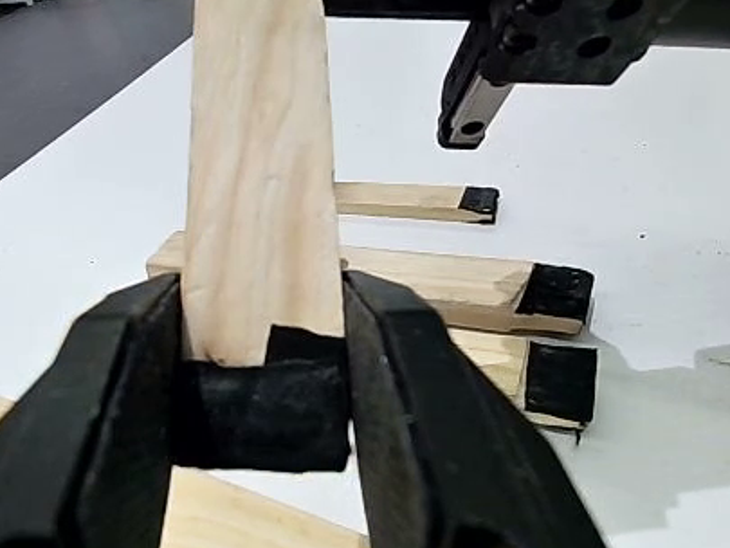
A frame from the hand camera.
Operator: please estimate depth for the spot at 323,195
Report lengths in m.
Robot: about 0.102 meters
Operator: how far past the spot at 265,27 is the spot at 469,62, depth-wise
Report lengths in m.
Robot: about 0.040 meters
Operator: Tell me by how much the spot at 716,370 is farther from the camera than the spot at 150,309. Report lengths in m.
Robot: about 0.188 meters
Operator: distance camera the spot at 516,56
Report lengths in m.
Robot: about 0.134 meters
